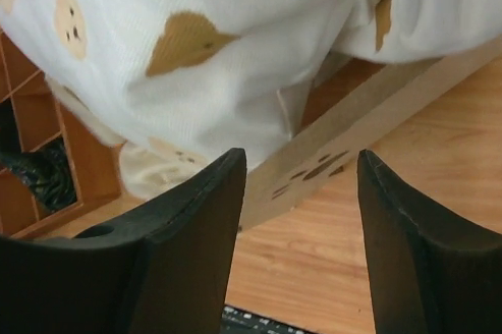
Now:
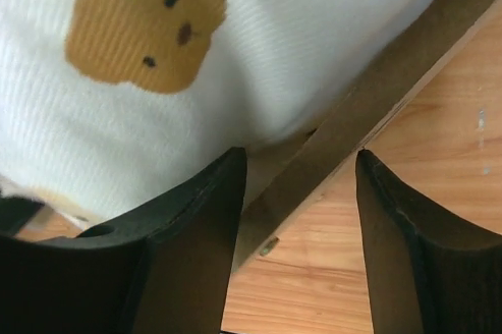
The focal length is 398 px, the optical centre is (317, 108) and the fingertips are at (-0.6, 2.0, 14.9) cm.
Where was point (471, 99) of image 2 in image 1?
out of view
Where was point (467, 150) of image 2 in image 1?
out of view
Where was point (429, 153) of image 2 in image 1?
[472, 172]
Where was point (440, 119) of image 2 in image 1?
[484, 143]
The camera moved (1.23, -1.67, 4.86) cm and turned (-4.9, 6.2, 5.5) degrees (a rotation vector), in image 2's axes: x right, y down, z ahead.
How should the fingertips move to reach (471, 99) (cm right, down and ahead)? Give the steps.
Match in image 1: out of view, so can't triangulate
Depth by eye ≈ 24.6 cm
Right of the camera = (x - centre x) * depth / focal length = (471 - 317) * 24.6 / 398 = 9.5 cm
Down from the camera = (y - centre y) * depth / focal length = (99 - 108) * 24.6 / 398 = -0.6 cm
From the fingertips = (right, down, depth) - fingertips = (9.5, -0.6, 24.6) - (-0.6, 2.0, 14.9) = (10.1, -2.6, 9.7) cm
Between the fingers? no
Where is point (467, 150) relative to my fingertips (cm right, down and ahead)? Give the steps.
Match in image 1: out of view, so can't triangulate
Depth by eye ≈ 25.0 cm
Right of the camera = (x - centre x) * depth / focal length = (467 - 317) * 25.0 / 398 = 9.4 cm
Down from the camera = (y - centre y) * depth / focal length = (150 - 108) * 25.0 / 398 = 2.6 cm
From the fingertips = (right, down, depth) - fingertips = (9.4, 2.6, 25.0) - (-0.6, 2.0, 14.9) = (10.0, 0.6, 10.1) cm
Between the fingers? no
